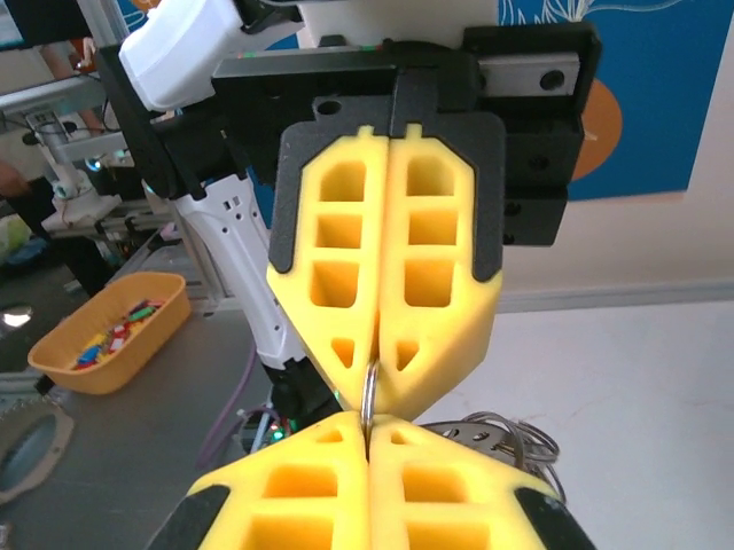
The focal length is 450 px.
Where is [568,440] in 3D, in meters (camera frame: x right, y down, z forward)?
(0.230, 0.188, 0.507)

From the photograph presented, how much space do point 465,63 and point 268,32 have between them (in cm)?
18.0

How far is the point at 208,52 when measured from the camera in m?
0.275

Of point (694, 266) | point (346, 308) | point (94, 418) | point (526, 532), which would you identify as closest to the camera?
point (526, 532)

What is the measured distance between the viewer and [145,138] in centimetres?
36.0

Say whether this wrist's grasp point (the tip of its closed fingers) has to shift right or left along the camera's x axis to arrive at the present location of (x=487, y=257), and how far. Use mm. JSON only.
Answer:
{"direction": "right", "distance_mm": 24}

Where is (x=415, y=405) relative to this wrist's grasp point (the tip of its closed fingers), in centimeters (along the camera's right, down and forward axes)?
(0.9, -0.6, 0.1)

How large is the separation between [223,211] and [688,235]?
712 mm

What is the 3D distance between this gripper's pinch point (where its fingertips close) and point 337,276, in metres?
0.034

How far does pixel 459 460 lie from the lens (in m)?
0.071

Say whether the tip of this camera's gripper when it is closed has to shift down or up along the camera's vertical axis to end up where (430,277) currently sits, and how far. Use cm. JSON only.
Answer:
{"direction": "up", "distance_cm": 3.3}

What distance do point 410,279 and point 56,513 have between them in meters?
0.637

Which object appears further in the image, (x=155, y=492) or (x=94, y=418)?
(x=94, y=418)

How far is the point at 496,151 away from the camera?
0.099 meters

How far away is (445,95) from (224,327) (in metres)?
0.730

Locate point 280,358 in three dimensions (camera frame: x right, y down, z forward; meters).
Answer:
(-0.084, 0.083, 0.452)

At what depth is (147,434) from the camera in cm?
60.5

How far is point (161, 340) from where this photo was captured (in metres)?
0.744

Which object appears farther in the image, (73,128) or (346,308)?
(73,128)

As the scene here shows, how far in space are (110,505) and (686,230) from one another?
0.897 m

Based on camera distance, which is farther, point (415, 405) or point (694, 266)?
point (694, 266)

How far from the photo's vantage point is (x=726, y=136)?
2.031 ft

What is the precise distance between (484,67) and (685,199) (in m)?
0.722

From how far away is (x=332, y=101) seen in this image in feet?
0.374

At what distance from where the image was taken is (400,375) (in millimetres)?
89

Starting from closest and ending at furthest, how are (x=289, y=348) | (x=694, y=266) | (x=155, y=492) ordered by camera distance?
(x=289, y=348) → (x=155, y=492) → (x=694, y=266)

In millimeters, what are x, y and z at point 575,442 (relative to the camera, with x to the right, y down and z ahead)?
(236, 189, 503)
